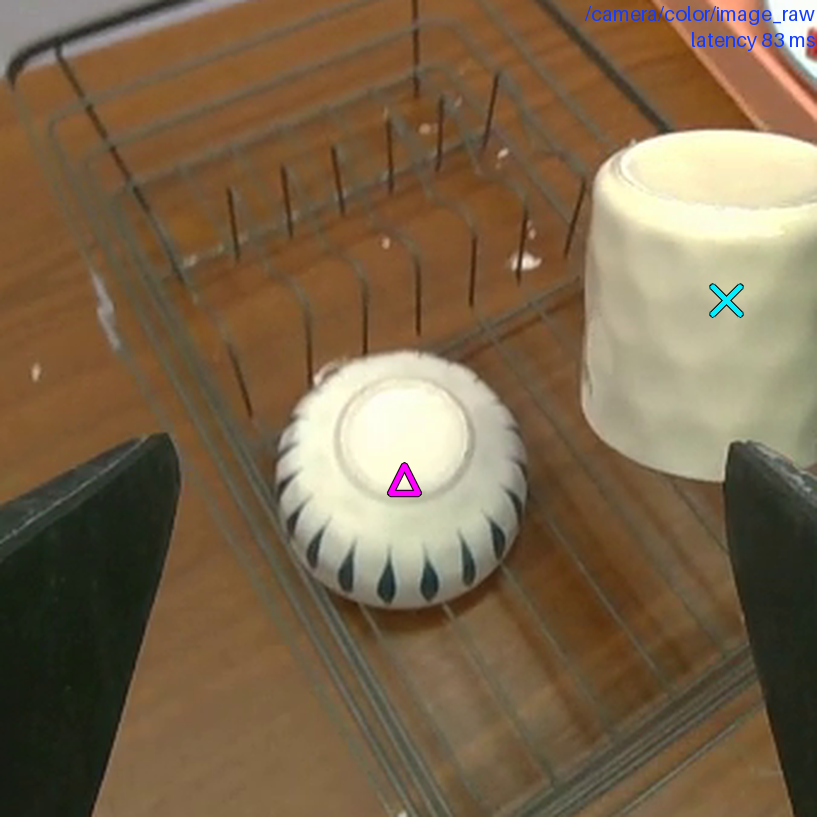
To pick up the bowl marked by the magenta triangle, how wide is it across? 10.3 cm
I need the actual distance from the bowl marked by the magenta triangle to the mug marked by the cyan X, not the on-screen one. 16.7 cm
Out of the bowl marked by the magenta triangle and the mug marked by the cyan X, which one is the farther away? The bowl
